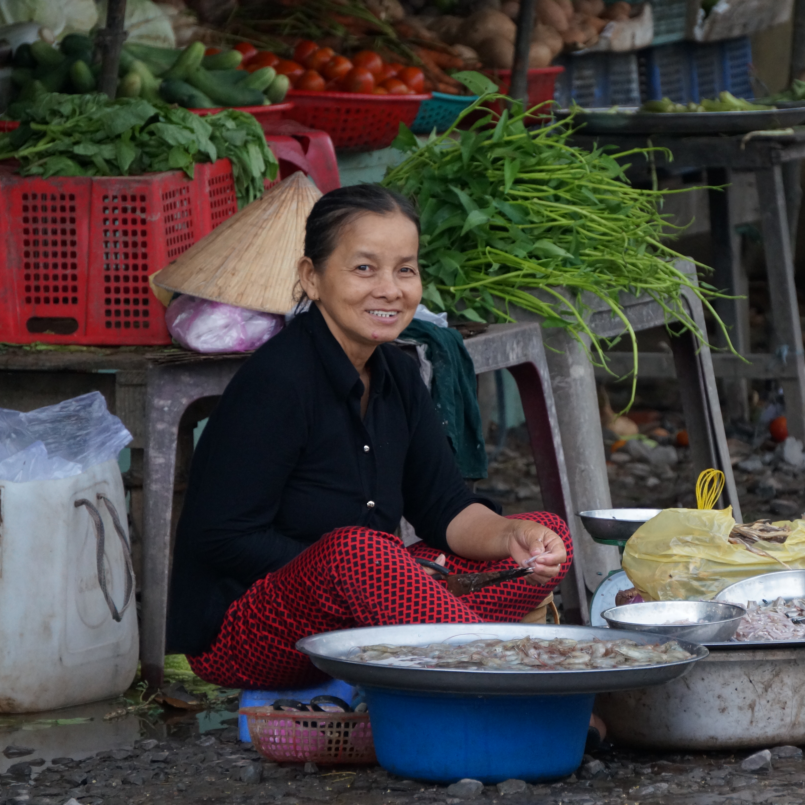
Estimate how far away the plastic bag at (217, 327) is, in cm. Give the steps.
Endpoints: (166, 308), (278, 332)
True size ~ 16.1 cm
Size in pixels = sqrt((278 - 166)**2 + (332 - 308)**2) = 115 px
Focal length ~ 10390 px
Depth = focal length * true size / size in pixels = 10390 * 16.1 / 115 = 1454.6 cm
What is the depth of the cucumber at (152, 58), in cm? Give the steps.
Endpoints: (123, 46), (179, 54)
True size ~ 8.5 cm
Size in pixels = sqrt((179 - 123)**2 + (54 - 46)**2) = 57 px
Depth = focal length * true size / size in pixels = 10390 * 8.5 / 57 = 1549.4 cm
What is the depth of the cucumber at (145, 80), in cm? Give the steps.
Endpoints: (135, 59), (155, 101)
True size ~ 6.9 cm
Size in pixels = sqrt((155 - 135)**2 + (101 - 59)**2) = 47 px
Depth = focal length * true size / size in pixels = 10390 * 6.9 / 47 = 1525.3 cm
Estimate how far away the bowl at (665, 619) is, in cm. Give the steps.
Endpoints: (601, 616), (744, 616)
True size ~ 19.3 cm
Size in pixels = 744 - 601 = 143 px
Depth = focal length * true size / size in pixels = 10390 * 19.3 / 143 = 1402.3 cm
